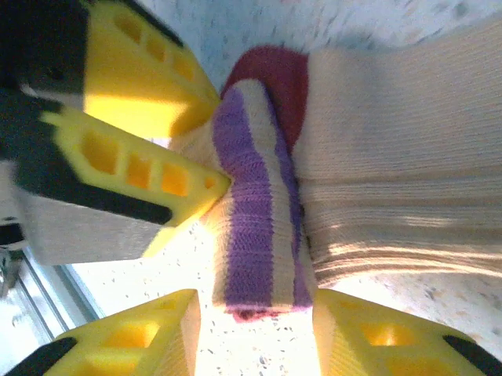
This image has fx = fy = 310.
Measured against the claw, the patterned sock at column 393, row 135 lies right.
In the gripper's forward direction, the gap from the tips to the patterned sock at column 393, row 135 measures 0.038 metres.
